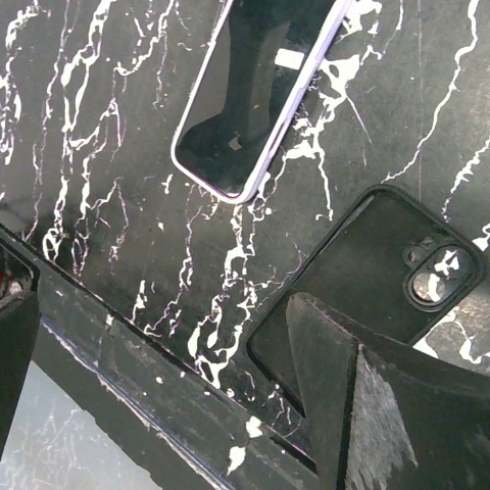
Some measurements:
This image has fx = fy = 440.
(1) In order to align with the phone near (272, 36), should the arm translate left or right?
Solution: Right
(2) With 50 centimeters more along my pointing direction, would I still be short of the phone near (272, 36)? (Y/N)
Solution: N
